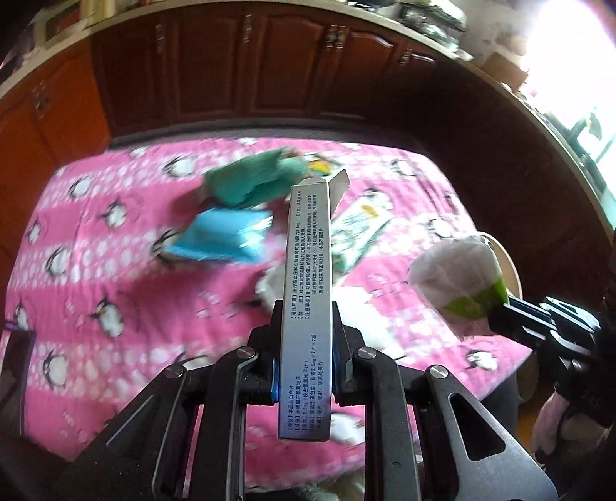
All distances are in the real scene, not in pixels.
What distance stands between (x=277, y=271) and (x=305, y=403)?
0.172m

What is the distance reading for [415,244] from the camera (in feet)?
1.042

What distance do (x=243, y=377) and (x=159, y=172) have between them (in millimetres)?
334

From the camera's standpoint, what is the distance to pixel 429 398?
2.29 inches

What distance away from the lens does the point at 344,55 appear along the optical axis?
89.1 cm

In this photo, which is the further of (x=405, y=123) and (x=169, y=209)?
(x=405, y=123)

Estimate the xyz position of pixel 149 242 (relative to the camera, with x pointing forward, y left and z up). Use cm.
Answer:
(23.9, 18.5, 1.2)

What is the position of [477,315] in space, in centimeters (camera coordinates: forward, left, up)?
(11.2, -10.4, -3.7)

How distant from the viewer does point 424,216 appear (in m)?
0.351

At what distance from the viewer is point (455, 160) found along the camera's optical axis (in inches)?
46.90

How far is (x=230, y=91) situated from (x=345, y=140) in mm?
730

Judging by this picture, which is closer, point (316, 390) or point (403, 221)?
point (316, 390)

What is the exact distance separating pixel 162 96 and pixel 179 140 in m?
0.278

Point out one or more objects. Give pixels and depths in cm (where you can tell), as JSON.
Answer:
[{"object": "long white box", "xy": [308, 300], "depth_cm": 8.7}, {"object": "pink penguin cloth", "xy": [96, 270]}]

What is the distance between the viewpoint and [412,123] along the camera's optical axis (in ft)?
4.506

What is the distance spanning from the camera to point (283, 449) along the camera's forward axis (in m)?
0.134

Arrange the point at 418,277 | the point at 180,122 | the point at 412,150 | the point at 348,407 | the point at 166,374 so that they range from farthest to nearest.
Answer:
the point at 412,150 → the point at 180,122 → the point at 348,407 → the point at 418,277 → the point at 166,374

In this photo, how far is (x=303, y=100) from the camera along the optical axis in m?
1.115
